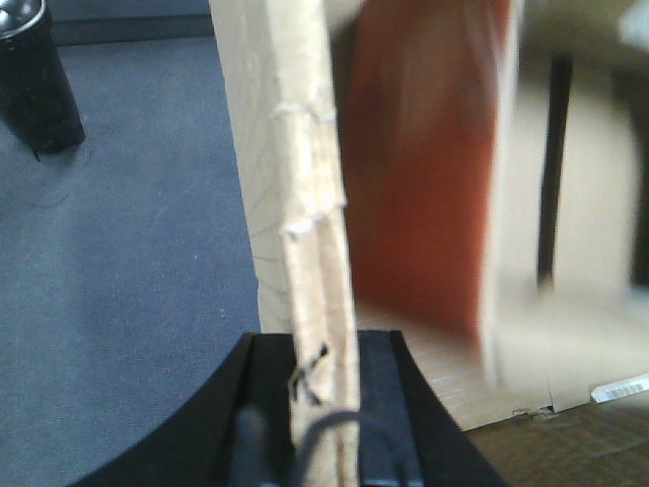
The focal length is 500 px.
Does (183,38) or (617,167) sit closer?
(617,167)

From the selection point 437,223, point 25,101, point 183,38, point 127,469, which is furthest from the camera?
point 183,38

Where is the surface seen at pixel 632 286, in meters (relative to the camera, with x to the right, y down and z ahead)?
(0.170, 0.035, 0.270)

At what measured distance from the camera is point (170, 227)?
1.917 ft

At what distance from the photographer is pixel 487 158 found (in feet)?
0.510

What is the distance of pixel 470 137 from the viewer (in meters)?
0.163

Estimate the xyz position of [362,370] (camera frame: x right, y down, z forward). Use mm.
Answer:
(9, 27, 90)

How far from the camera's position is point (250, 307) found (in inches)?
20.85

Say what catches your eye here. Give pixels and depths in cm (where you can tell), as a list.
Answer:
- blurred red-brown panel (417,172): 18.6 cm
- grey worktop (133,264): 55.1 cm
- cardboard box (266,151)
- black bottle (35,87): 53.3 cm

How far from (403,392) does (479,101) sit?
10.7 centimetres

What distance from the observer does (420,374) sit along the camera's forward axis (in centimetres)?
9.1

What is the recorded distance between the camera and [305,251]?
0.086 metres

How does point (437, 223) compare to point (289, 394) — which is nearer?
point (289, 394)

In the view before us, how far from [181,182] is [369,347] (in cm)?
56.1

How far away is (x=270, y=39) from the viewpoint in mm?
86

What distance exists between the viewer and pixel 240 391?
0.285 feet

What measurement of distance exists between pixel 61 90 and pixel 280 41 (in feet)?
1.846

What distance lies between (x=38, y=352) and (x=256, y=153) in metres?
0.456
